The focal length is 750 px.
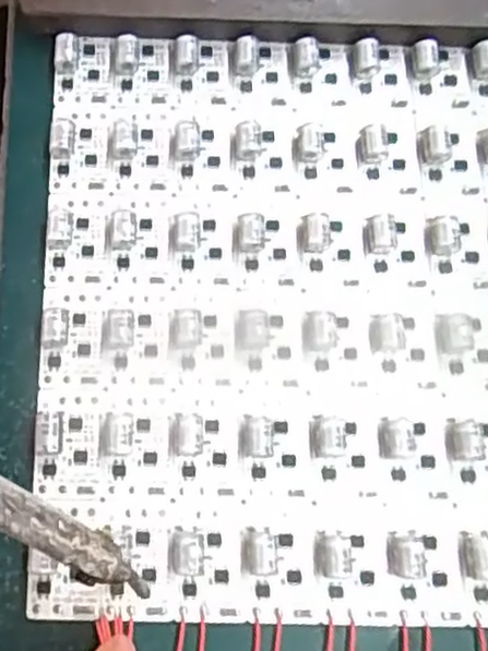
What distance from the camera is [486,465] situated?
29.5cm

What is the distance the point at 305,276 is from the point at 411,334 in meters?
0.05

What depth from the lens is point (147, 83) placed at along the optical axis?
0.31 metres

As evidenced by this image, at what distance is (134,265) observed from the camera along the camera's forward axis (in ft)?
0.96

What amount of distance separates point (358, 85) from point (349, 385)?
0.13 metres

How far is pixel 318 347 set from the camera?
289mm

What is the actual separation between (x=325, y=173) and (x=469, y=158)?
60mm

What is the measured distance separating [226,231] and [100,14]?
10.6cm

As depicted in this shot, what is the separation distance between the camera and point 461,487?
0.957ft

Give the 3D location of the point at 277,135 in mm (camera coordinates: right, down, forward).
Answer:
(13, -80, 312)

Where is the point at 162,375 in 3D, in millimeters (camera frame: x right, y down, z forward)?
(-32, 19, 285)

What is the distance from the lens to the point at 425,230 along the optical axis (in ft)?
1.03

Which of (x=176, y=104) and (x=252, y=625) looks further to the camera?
(x=176, y=104)

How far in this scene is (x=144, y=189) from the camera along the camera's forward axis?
300mm

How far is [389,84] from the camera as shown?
0.33 metres

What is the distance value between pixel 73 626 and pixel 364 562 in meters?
0.10

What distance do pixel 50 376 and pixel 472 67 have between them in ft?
0.72

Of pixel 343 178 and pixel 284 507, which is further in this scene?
pixel 343 178

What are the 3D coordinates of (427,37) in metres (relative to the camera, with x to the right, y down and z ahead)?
(0.076, -0.123, 0.323)

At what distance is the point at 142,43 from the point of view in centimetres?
31.1

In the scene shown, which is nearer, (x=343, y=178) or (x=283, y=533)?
(x=283, y=533)
